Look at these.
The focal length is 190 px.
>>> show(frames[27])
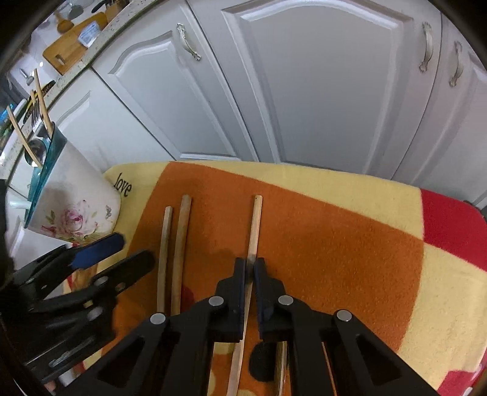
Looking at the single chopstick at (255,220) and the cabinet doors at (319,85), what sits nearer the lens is the single chopstick.
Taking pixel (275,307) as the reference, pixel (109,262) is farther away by ten centimetres.
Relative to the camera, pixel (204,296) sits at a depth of thirteen centimetres.
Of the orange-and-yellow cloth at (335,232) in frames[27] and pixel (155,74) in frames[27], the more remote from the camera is pixel (155,74) in frames[27].
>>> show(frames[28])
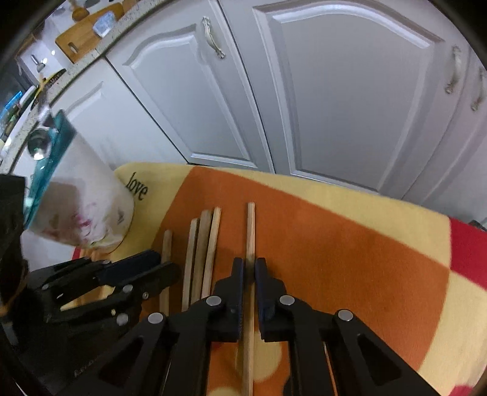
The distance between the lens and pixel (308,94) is thirty-one centimetres.
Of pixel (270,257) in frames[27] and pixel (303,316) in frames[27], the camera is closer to pixel (303,316) in frames[27].
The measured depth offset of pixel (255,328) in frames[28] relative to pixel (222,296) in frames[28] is three centimetres.
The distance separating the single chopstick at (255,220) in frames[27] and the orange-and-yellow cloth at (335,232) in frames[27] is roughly six centimetres.
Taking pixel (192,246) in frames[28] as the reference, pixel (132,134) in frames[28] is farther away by forty centimetres.
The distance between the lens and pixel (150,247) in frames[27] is sixteen centimetres.
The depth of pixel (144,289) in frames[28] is eleven centimetres.
